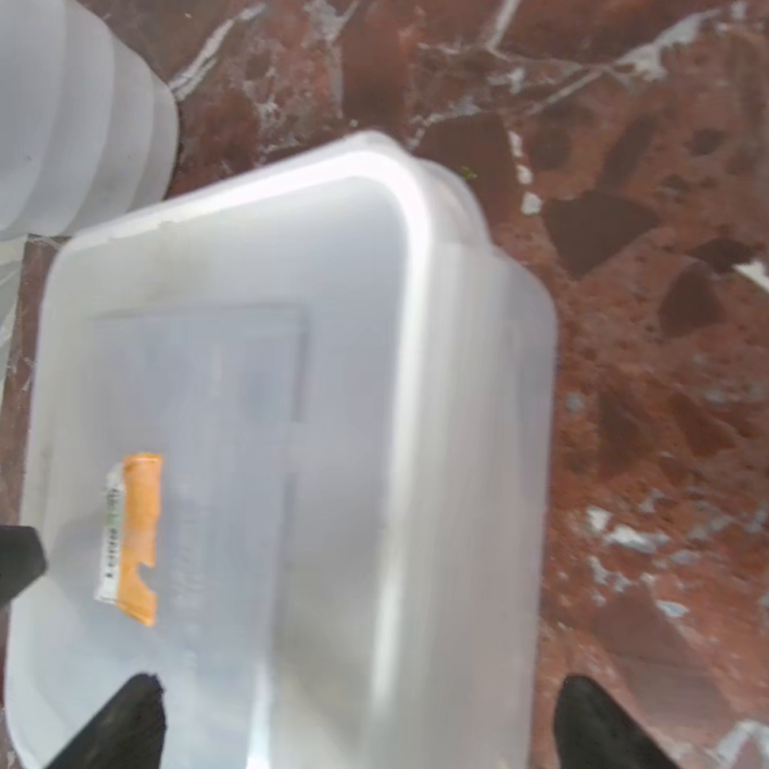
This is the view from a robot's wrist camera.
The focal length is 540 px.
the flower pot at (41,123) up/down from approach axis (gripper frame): up 8 centimeters
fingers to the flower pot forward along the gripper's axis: 20 centimeters
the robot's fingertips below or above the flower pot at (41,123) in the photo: below
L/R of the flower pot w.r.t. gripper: left
